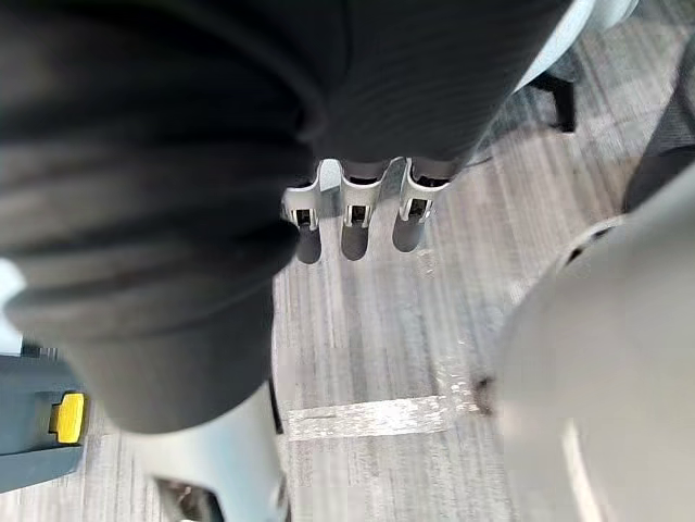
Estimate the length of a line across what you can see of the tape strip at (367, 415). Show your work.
Actual span: about 5.7 cm
Opposite edges: (367, 403), (369, 436)
Span in pixels = sqrt((369 - 367)^2 + (436 - 403)^2) = 33 px
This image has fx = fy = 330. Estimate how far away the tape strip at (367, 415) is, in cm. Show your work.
Distance from the camera = focal length * actual span / span in pixels = 330 * 5.7 / 33 = 57.0 cm
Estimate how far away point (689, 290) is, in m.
0.118
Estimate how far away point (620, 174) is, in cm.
51.4
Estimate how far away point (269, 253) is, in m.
0.058
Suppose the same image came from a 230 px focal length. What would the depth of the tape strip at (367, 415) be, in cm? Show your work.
Distance from the camera = focal length * actual span / span in pixels = 230 * 5.7 / 33 = 39.7 cm
